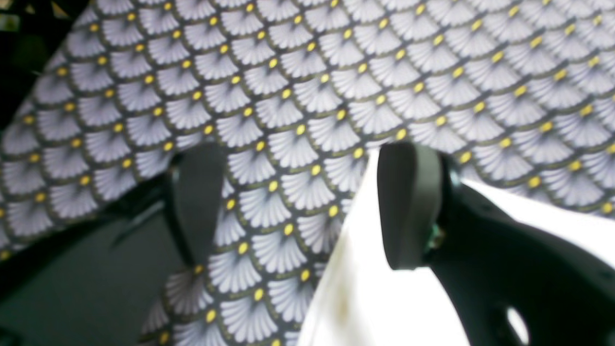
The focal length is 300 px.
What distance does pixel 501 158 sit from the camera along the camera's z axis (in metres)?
0.18

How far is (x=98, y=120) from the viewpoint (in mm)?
205

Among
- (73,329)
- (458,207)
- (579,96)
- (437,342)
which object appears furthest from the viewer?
(579,96)

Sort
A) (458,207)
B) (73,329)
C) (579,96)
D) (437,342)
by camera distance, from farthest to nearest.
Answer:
(579,96) > (437,342) > (458,207) > (73,329)

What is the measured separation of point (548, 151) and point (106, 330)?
22.9 cm

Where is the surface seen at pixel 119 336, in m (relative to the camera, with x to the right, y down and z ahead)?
(-0.041, 0.036, 0.063)

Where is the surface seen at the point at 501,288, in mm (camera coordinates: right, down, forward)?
(41, 25, 63)

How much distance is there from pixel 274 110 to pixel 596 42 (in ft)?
0.73

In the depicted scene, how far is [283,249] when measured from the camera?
0.573ft

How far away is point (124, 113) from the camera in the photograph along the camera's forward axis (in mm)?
205

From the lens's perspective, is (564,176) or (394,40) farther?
(394,40)

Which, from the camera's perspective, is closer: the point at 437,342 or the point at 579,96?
the point at 437,342

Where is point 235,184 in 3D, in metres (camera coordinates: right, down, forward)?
(-0.045, 0.008, 0.186)

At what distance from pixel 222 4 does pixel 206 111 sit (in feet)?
0.29

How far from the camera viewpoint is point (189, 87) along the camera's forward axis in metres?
0.21

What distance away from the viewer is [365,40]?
0.689 ft

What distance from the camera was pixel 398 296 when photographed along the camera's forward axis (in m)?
0.17

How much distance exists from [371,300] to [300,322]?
0.04 metres

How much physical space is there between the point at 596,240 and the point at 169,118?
270 mm

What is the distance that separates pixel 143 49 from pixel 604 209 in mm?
317

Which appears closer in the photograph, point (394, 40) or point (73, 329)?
point (73, 329)

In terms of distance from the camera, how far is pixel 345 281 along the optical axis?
16.9 centimetres

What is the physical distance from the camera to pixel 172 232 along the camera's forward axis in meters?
0.08
